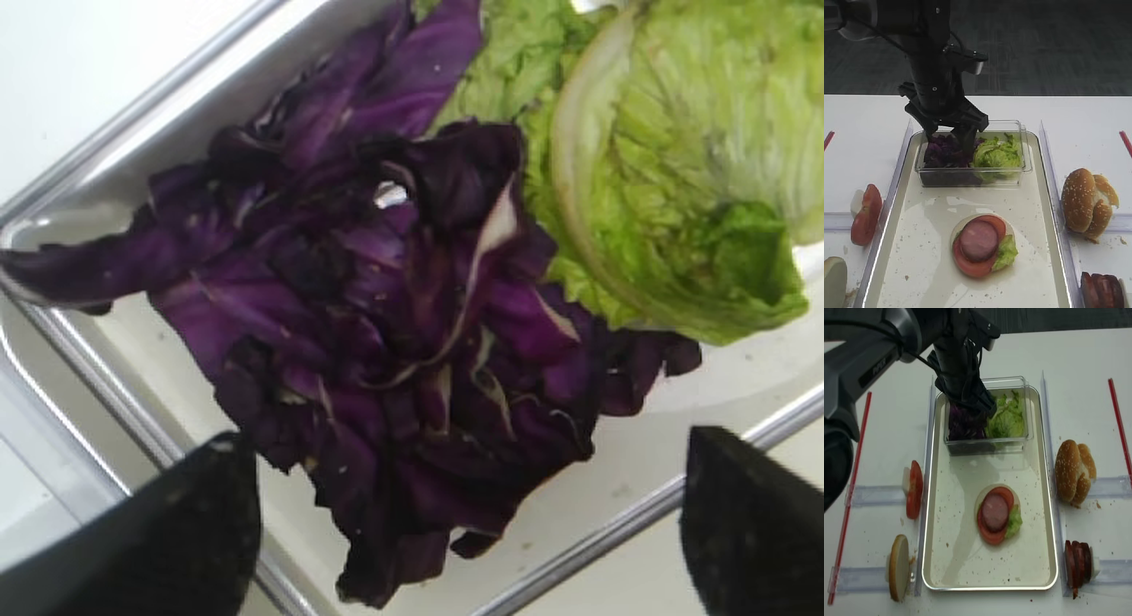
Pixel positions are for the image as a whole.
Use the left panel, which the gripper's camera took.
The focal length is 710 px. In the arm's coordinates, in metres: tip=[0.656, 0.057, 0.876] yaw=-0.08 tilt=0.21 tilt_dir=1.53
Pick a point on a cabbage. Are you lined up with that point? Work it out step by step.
Cabbage: pixel (395, 365)
Where the gripper would land: (471, 377)
Gap right in the picture ≈ -0.019 m
Gap up in the picture ≈ 0.005 m
Picture right, in the arm's axes = (cos(yaw), sin(yaw)) = (cos(-0.08), sin(-0.08)) = (0.997, -0.080)
Picture up, in the arm's axes = (-sin(yaw), cos(yaw)) = (0.080, 0.997)
Move = gap right × picture right + gap up × picture up = -0.019 × (0.997, -0.080) + 0.005 × (0.080, 0.997) = (-0.019, 0.007) m
Target = tip + move = (0.656, 0.057) + (-0.019, 0.007) = (0.637, 0.064) m
Distance to move = √((-0.019)² + 0.007²) = 0.02025 m
Lined up (within 0.02 m)? 0.02025 ≥ 0.02, so no
